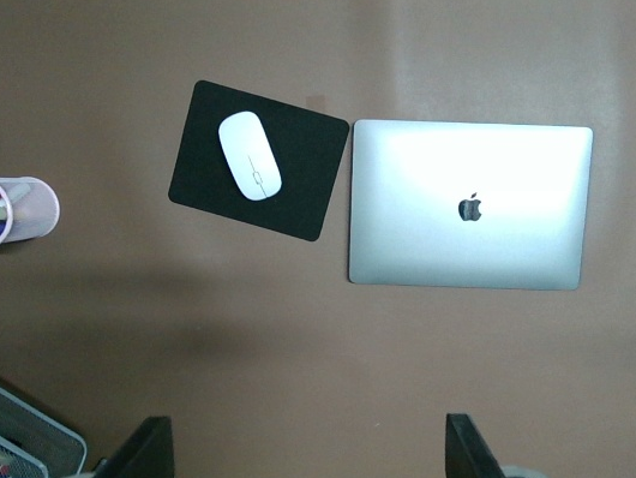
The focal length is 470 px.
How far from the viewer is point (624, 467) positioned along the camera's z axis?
616mm

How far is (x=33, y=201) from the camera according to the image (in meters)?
0.61

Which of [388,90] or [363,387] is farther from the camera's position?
[363,387]

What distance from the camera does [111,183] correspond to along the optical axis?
2.078 feet

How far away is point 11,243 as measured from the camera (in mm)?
653

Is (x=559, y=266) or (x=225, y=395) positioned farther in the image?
(x=225, y=395)

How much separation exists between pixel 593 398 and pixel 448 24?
1.745 ft

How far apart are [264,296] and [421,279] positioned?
212mm

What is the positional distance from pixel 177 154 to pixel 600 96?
1.801 ft

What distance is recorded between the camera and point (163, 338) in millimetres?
650

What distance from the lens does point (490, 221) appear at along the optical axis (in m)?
0.59

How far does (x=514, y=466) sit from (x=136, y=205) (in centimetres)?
63.3

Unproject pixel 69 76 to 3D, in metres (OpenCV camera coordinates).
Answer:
(-0.324, -0.212, 0.623)

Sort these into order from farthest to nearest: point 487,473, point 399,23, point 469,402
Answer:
point 469,402 > point 399,23 > point 487,473

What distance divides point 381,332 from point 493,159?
0.27 meters

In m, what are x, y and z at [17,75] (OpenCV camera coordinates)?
(-0.393, -0.214, 0.628)

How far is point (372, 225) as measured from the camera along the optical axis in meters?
0.60

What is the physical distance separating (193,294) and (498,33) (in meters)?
0.52

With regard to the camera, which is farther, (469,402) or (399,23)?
(469,402)

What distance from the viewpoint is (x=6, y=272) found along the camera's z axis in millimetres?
658

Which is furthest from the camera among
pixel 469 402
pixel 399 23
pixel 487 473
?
pixel 469 402

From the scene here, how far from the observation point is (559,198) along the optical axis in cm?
58.1

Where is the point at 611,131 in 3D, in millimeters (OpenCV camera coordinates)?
(374, -137, 573)
